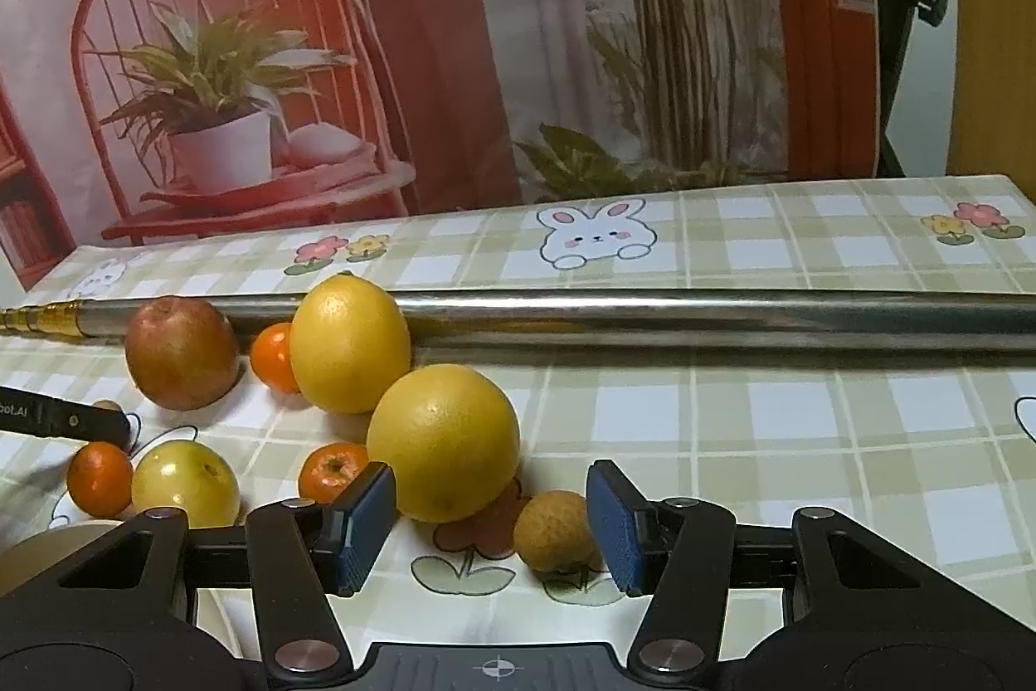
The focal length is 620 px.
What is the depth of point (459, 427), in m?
0.210
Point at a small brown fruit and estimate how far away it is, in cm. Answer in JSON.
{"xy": [553, 537], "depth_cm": 19.3}
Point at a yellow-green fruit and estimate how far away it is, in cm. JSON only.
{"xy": [443, 429], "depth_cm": 21.0}
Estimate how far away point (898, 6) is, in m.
0.631
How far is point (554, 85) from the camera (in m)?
0.589
